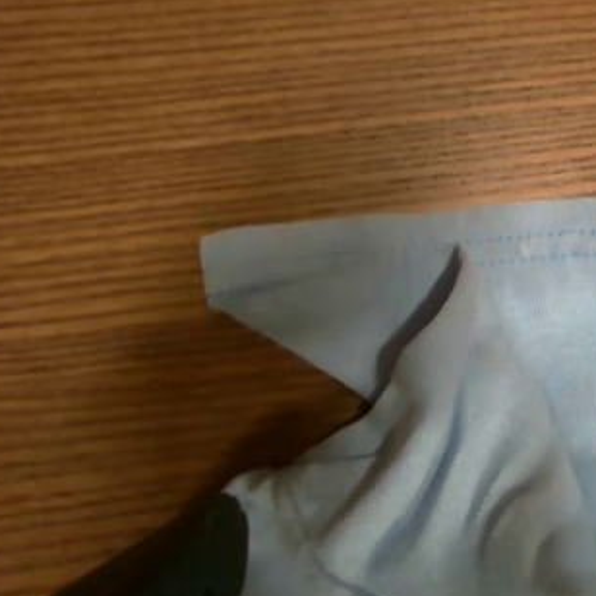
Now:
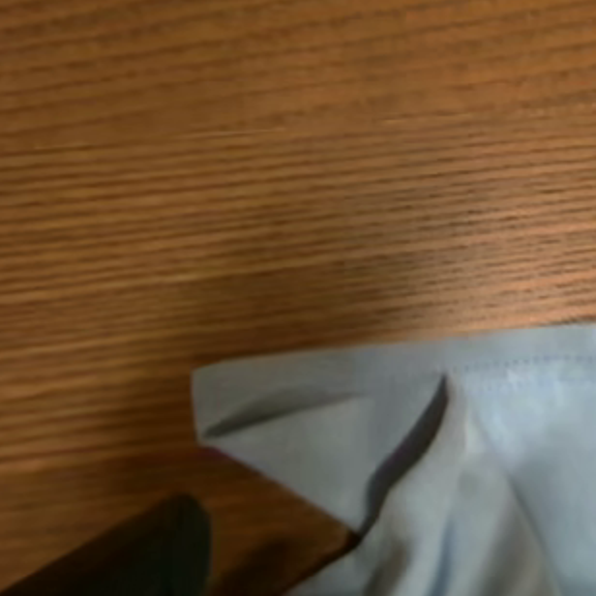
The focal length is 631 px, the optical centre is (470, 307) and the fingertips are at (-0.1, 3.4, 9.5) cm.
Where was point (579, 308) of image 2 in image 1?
[595, 183]
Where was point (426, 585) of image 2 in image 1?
[437, 448]
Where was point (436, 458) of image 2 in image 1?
[447, 329]
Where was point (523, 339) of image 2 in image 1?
[537, 213]
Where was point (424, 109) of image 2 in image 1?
out of view
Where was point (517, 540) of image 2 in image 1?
[527, 409]
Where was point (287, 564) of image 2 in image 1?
[301, 430]
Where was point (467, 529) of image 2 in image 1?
[477, 397]
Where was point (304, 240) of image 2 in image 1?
[313, 107]
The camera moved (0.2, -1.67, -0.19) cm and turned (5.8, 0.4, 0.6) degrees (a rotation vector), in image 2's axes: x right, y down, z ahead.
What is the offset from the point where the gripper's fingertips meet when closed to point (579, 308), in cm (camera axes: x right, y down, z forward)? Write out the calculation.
In image 1: (595, 183)
Lens distortion: small
Without the rotation = (595, 183) rotated by (-5.8, -0.4, -0.6) degrees = (588, 247)
Disparity in y = 247 - 308 = -61 px
Pixels from centre = 247 - 307 = -60 px
Depth = (focal length * move down - pixels from centre * move ahead) / disparity = (631 * (-1.67) - (-60) * (-0.19)) / (-61) = (-1053.77 - 11.4) / (-61) = -1065.17 / (-61) = 17.5 cm
Right of the camera = (x - centre x) * depth / focal length = (579 - 470) * 17.5 / 631 = 3.0 cm
Down from the camera = (y - centre y) * depth / focal length = (308 - 307) * 17.5 / 631 = 0.0 cm
From the fingertips = (right, down, depth) - fingertips = (3.0, 0.0, 17.5) - (-0.1, 3.4, 9.5) = (3.1, -3.4, 8.0) cm
Between the fingers? no
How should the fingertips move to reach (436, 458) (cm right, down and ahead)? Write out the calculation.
In image 1: (447, 329)
Lens distortion: small
Without the rotation = (447, 329) rotated by (-5.8, -0.4, -0.6) degrees = (443, 394)
Disparity in y = 394 - 458 = -64 px
Pixels from centre = 394 - 307 = 87 px
Depth = (focal length * move down - pixels from centre * move ahead) / disparity = (631 * (-1.67) - 87 * (-0.19)) / (-64) = (-1053.77 - (-16.53)) / (-64) = -1037.24 / (-64) = 16.2 cm
Right of the camera = (x - centre x) * depth / focal length = (436 - 470) * 16.2 / 631 = -0.9 cm
Down from the camera = (y - centre y) * depth / focal length = (458 - 307) * 16.2 / 631 = 3.9 cm
From the fingertips = (right, down, depth) - fingertips = (-0.9, 3.9, 16.2) - (-0.1, 3.4, 9.5) = (-0.8, 0.5, 6.7) cm
Between the fingers? no
